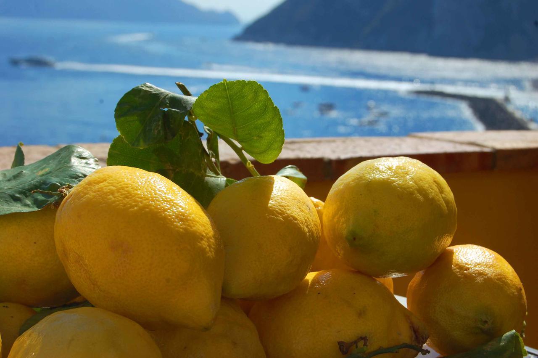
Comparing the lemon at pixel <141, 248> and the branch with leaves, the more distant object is the branch with leaves.
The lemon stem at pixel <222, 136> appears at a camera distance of 51.3 cm.
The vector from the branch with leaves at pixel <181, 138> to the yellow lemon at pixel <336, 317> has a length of 15.3 cm.
